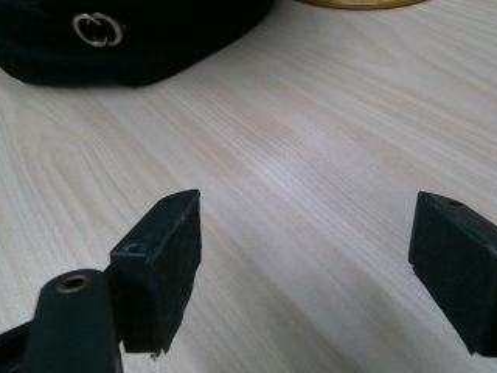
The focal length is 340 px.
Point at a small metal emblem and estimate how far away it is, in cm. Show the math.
Pixel: (95, 19)
Edges: (73, 29), (121, 29)
Apparent size = 121 − 73 = 48 px
Actual size ≈ 2.4 cm
Depth = focal length × actual size ÷ apparent size = 340 × 2.4 ÷ 48 = 17.0 cm
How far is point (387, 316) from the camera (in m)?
0.118
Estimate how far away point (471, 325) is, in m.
0.072
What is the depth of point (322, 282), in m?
0.127
